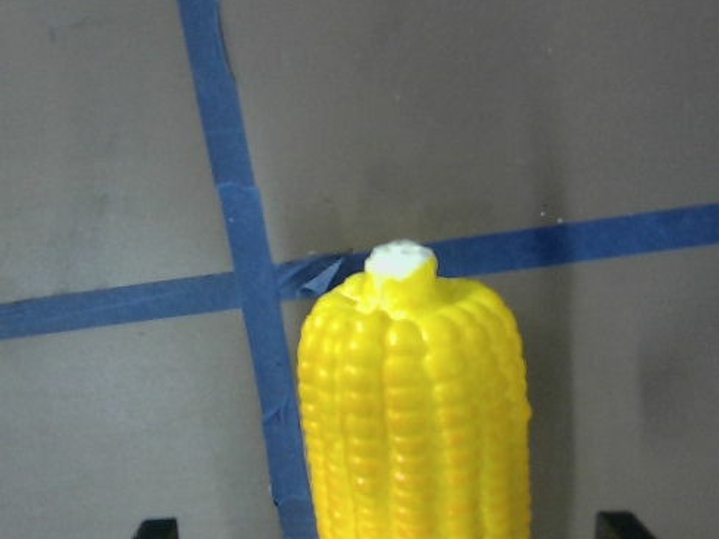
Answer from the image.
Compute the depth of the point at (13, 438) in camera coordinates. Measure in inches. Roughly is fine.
I'd say 7 in.
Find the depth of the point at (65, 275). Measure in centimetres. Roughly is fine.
17 cm or so.
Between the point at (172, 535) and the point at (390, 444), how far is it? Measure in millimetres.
Around 49 mm.
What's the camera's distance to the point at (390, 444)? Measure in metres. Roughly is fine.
It's 0.13 m away.
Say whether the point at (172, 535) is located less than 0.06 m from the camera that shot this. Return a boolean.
false
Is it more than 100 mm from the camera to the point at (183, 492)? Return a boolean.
true
